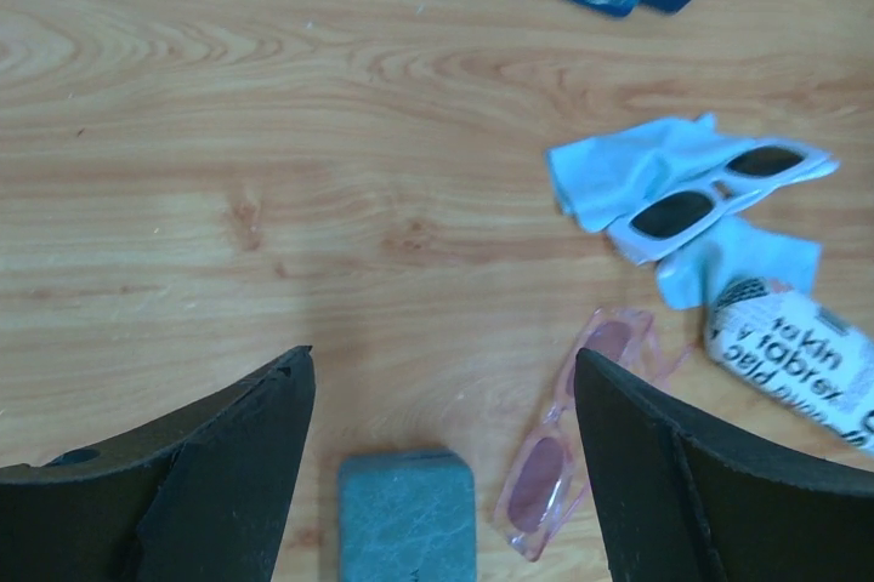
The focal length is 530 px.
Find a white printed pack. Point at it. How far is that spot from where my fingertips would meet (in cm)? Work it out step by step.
Where the fingertips would meet: pixel (442, 357), depth: about 14.9 cm
White printed pack: pixel (783, 344), depth: about 30.1 cm
Ahead = object depth - fingertip depth = 30.1 - 14.9 = 15.2 cm
Right of the fingertips: about 19.6 cm
Down from the fingertips: about 1.1 cm
Distance = sqrt(ahead^2 + right^2 + down^2) = sqrt(15.2^2 + 19.6^2 + 1.1^2) = 24.8 cm
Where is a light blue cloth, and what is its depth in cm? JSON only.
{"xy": [736, 249], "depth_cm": 30.7}
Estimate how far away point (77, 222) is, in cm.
26.1
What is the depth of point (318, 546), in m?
0.275
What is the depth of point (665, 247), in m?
0.292
